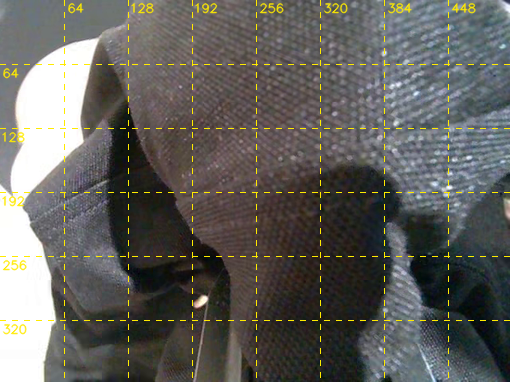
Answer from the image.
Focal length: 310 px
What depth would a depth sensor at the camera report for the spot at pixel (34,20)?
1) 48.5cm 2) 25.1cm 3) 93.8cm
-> 2
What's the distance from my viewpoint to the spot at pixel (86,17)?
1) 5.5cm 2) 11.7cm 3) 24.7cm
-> 3
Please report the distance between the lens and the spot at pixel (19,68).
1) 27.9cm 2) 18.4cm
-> 1
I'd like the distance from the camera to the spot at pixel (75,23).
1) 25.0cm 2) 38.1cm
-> 1
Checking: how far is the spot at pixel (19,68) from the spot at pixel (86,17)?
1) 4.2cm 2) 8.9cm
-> 2
